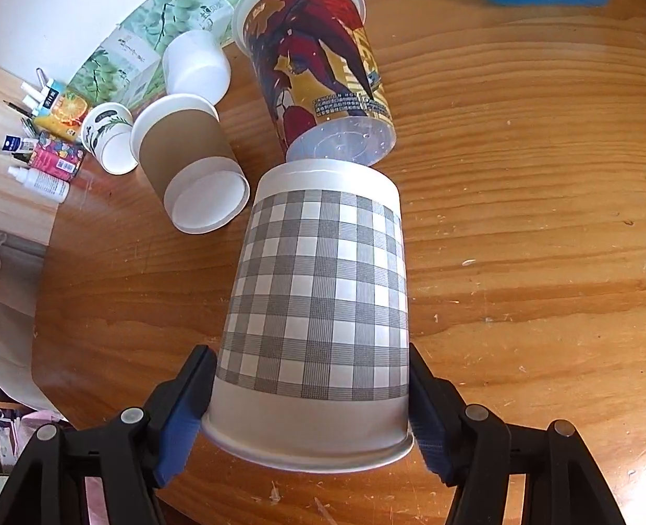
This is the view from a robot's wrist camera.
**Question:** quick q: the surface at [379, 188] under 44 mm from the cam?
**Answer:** nope

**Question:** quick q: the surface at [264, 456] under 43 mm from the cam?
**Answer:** nope

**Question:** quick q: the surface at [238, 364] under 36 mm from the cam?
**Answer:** nope

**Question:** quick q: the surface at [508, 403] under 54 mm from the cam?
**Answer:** nope

